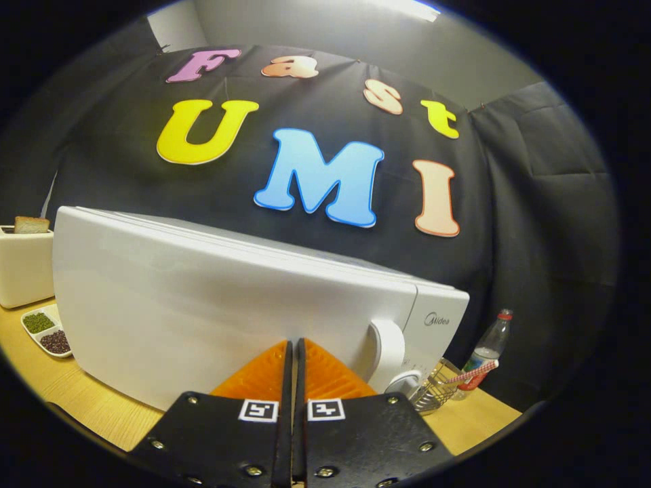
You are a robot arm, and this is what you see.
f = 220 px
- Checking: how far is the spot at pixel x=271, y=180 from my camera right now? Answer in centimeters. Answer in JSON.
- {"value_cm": 56.9}
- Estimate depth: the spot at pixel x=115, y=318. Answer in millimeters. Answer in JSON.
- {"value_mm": 101}
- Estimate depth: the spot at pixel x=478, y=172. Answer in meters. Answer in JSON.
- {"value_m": 0.692}
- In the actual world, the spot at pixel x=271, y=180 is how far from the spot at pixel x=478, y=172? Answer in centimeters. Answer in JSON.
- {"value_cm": 78.8}
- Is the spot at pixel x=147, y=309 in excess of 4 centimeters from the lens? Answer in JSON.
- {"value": true}
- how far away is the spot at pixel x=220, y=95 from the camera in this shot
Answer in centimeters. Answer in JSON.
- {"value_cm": 55.2}
